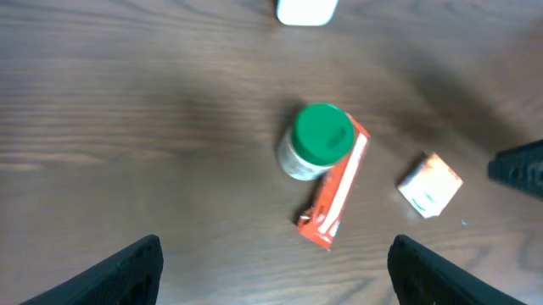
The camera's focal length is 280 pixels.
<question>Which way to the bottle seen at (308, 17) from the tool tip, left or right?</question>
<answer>My answer: right.</answer>
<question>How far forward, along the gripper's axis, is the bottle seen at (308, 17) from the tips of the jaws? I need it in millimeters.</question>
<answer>Roughly 411 millimeters.</answer>
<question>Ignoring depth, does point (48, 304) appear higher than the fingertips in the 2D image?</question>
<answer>No.</answer>
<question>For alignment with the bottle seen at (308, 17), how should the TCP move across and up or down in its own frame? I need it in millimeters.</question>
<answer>The alignment correction needed for the bottle seen at (308, 17) in the tool frame is 54 millimeters to the right and 74 millimeters up.</answer>
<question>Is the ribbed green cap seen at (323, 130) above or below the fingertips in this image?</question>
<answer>In the image, the ribbed green cap seen at (323, 130) is above the fingertips.</answer>
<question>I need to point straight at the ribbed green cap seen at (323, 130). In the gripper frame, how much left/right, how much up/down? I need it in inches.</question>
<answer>You'd move 2.0 inches to the right and 1.3 inches down.</answer>
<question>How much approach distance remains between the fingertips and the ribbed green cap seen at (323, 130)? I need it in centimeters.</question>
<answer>About 19.6 centimeters, forward only.</answer>
